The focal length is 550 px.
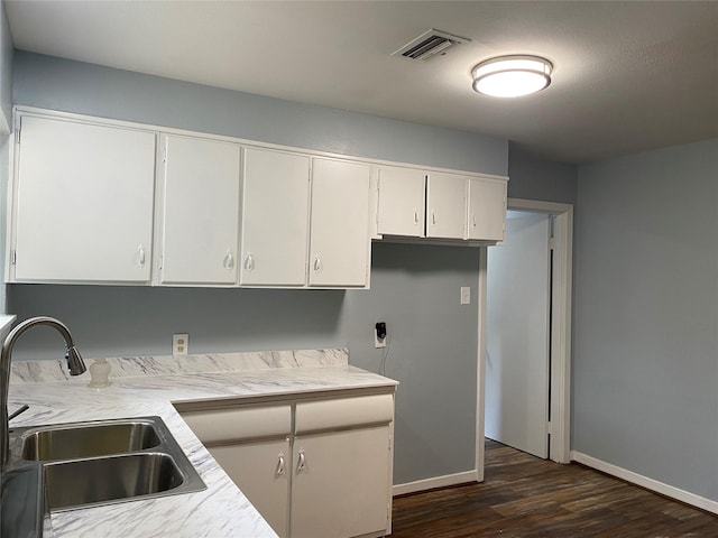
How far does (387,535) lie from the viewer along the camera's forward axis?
118 inches

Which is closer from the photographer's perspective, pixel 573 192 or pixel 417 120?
pixel 417 120

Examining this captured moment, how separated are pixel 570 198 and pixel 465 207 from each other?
4.96 ft

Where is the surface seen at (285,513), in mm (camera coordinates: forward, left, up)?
(2656, 358, -1194)

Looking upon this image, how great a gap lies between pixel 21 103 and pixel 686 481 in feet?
14.6

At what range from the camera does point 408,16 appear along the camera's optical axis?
203 cm

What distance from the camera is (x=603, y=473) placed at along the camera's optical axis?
4.18 m

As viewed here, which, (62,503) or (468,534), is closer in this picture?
(62,503)

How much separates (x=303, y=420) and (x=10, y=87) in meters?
1.99

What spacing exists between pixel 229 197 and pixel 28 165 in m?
0.88

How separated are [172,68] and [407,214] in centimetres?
150

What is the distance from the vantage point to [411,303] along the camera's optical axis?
3680 millimetres

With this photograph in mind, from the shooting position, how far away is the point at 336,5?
1.96m

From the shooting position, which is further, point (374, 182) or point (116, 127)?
point (374, 182)

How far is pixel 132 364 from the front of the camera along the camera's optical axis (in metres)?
2.82

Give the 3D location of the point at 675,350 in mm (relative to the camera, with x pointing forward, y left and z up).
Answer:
(3732, -2169, -557)

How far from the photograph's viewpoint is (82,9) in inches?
81.0

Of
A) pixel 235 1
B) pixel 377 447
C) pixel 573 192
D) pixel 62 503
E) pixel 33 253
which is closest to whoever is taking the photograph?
pixel 62 503

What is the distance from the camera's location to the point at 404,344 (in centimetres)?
365

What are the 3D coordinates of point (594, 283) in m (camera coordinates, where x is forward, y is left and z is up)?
(4.35, -1.87, -0.11)

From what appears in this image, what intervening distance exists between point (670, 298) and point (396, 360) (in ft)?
6.42

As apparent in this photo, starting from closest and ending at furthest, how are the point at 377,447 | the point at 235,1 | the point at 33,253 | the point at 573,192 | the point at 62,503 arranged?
the point at 62,503 < the point at 235,1 < the point at 33,253 < the point at 377,447 < the point at 573,192

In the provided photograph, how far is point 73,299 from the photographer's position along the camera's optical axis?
2711 millimetres
